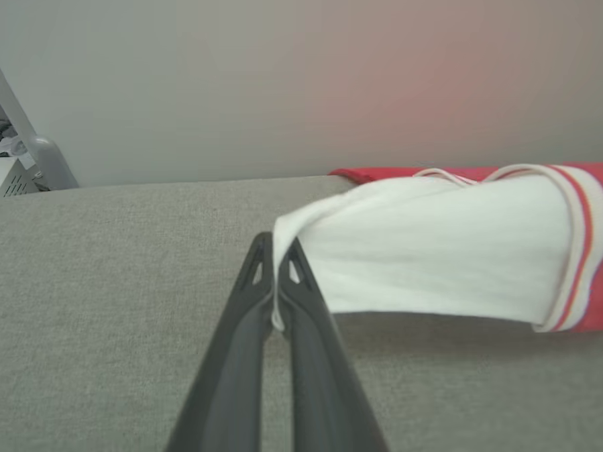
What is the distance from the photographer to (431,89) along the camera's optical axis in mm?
467

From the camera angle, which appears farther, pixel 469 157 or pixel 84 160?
pixel 469 157

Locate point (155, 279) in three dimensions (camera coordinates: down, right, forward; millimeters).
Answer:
(35, -94, 202)

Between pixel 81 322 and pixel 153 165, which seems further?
pixel 153 165

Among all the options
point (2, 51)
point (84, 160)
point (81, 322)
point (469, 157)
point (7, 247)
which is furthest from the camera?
point (469, 157)

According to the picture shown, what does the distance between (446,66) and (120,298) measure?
0.47 metres

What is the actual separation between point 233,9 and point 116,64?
0.17m

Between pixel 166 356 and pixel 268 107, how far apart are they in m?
0.37

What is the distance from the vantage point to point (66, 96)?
40.4 centimetres

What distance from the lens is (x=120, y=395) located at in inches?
6.17

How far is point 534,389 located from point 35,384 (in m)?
0.27

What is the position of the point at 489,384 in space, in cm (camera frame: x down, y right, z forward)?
(8.6, 10.2, 18.9)

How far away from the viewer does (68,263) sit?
203mm

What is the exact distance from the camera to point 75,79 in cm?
38.7

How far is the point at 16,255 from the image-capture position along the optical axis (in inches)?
8.00

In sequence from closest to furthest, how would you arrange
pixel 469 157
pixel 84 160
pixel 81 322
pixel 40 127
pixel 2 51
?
pixel 81 322, pixel 2 51, pixel 40 127, pixel 84 160, pixel 469 157

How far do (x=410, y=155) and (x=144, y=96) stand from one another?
41.8 centimetres

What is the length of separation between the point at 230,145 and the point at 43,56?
0.26 meters

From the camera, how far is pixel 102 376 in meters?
0.16

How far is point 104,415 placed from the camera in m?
0.15

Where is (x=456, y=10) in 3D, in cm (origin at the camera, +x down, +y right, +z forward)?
(-25.0, 17.9, 38.9)

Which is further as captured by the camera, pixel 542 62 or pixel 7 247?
pixel 542 62

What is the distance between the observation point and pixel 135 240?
22.3 cm
